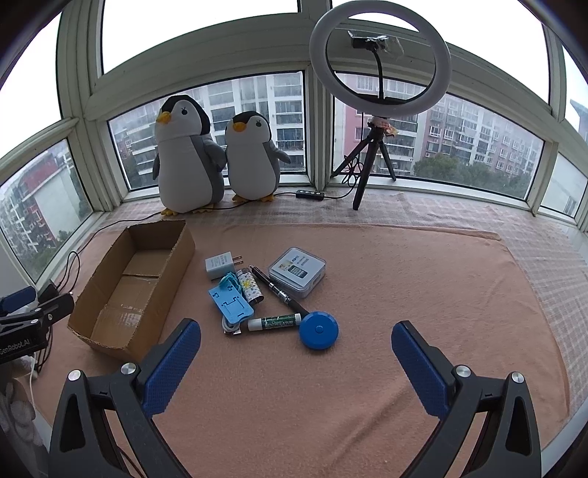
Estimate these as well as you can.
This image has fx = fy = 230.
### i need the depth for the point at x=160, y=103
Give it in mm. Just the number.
454

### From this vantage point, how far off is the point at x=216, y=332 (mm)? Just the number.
294

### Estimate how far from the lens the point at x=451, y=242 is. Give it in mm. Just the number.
413

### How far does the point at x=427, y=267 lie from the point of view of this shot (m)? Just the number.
0.364

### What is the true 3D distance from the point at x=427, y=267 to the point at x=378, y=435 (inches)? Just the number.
11.6

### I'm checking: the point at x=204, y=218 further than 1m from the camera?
no

